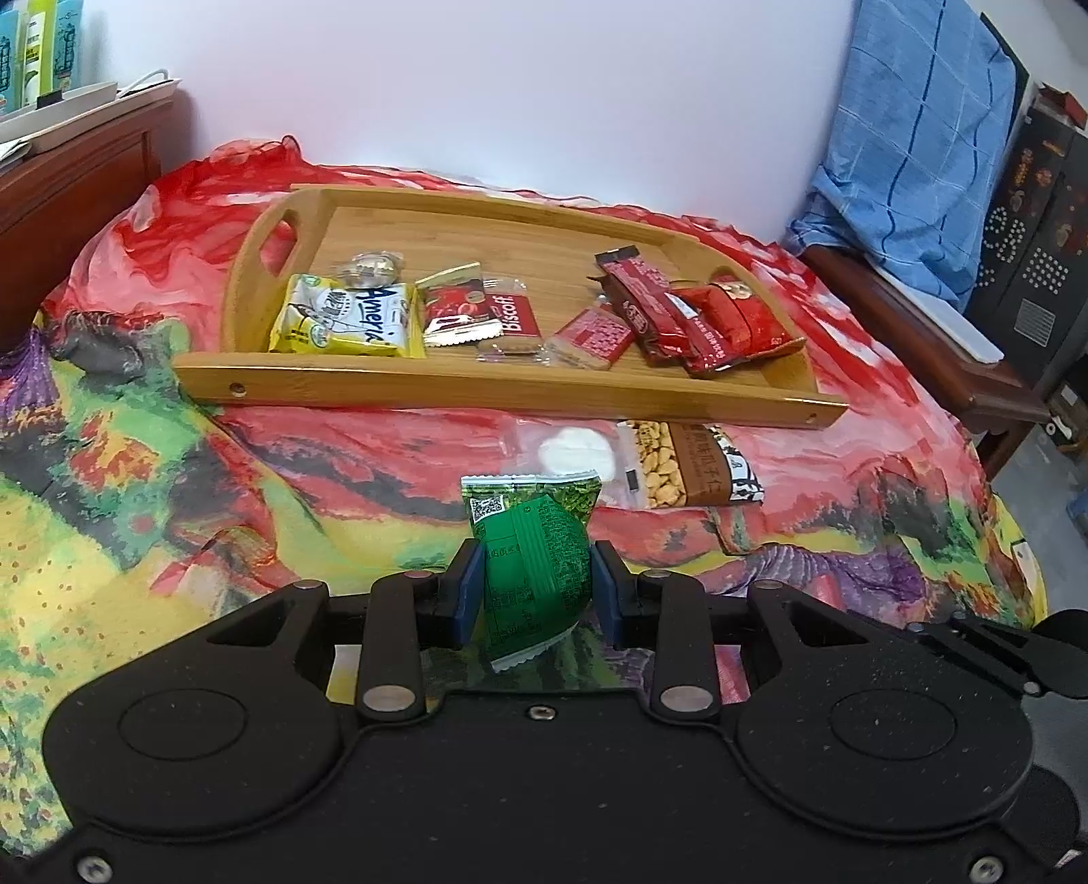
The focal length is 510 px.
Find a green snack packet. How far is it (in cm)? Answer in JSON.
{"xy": [527, 520], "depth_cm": 14.7}
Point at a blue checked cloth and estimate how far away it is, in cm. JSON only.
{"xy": [904, 179], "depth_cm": 61.8}
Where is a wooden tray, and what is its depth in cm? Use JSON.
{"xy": [545, 247], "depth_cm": 38.7}
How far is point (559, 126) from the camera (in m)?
0.597
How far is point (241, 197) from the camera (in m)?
0.390
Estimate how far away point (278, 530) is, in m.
0.158
